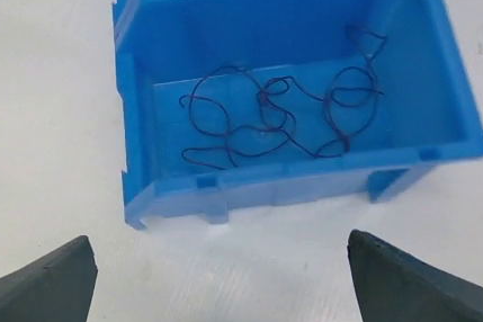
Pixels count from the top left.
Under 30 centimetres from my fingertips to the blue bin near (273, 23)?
Yes
